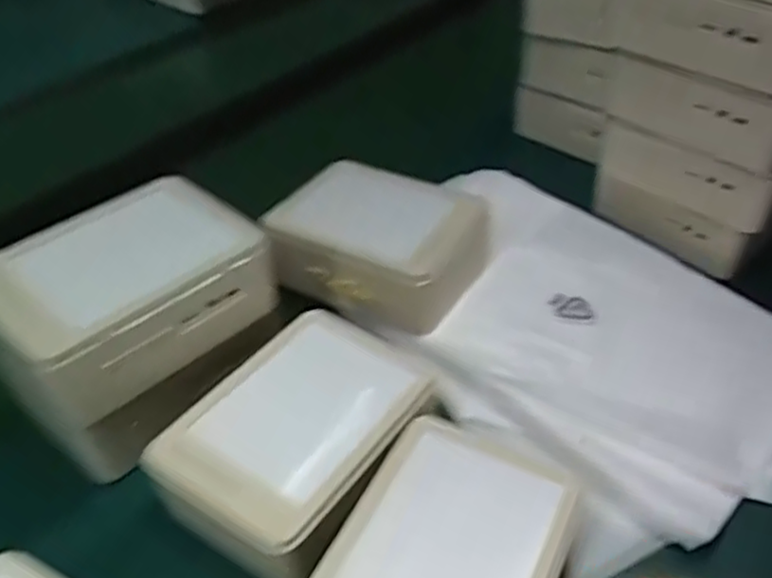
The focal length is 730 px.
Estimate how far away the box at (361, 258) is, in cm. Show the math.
Edge pixels: (273, 208), (476, 279)
Actual span: about 15.9 cm
Apparent span = sqrt((476 - 273)^2 + (279 - 208)^2) = 215 px
Distance = focal length * actual span / apparent span = 730 * 15.9 / 215 = 54.0 cm
